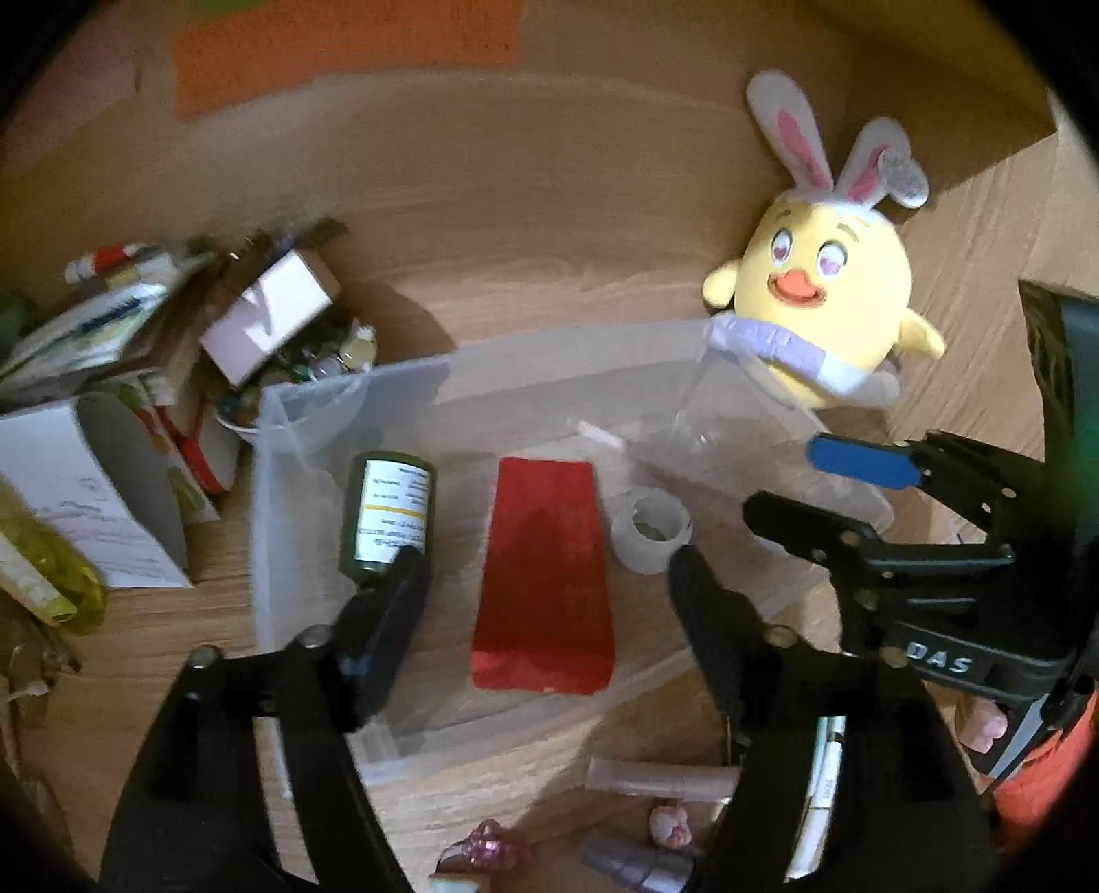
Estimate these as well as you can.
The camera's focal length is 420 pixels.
the red packet broader than 1.1 inches
A) No
B) Yes
B
distance from the red packet located at x=543, y=634 to the white tape roll located at x=639, y=540?
A) 2.6 inches
B) 0.3 inches
C) 1.2 inches
D) 0.6 inches
A
Tell me how far into the scene the white tape roll sits, measured from the camera.
A) 13.1 inches
B) 40.3 inches
C) 23.0 inches
D) 7.5 inches
D
